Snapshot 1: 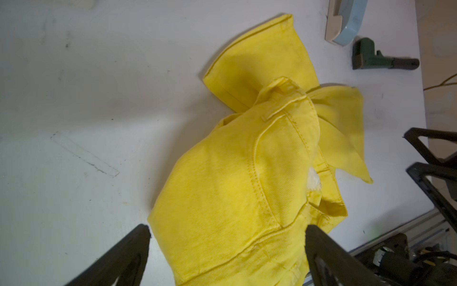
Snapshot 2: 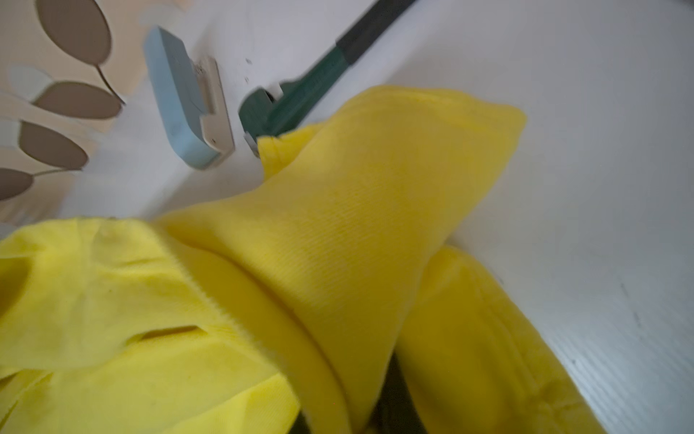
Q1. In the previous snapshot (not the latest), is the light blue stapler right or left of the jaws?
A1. right

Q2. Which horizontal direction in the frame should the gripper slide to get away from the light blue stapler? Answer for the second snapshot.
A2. right

